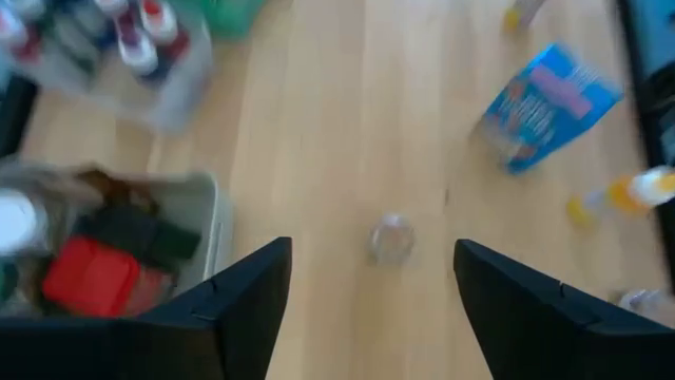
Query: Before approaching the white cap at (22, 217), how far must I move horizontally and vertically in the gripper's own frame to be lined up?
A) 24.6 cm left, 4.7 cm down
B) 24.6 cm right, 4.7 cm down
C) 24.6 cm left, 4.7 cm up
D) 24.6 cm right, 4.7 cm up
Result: A
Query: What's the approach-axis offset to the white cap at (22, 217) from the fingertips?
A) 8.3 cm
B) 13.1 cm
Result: B
